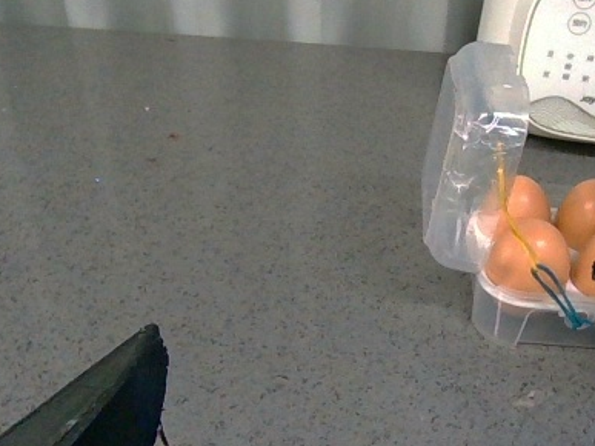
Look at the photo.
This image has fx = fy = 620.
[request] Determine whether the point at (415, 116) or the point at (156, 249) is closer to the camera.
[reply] point at (156, 249)
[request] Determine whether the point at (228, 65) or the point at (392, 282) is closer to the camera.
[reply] point at (392, 282)
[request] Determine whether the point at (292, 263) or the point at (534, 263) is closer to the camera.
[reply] point at (534, 263)
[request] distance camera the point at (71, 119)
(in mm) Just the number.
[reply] 576
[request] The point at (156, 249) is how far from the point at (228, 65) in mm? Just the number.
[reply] 366
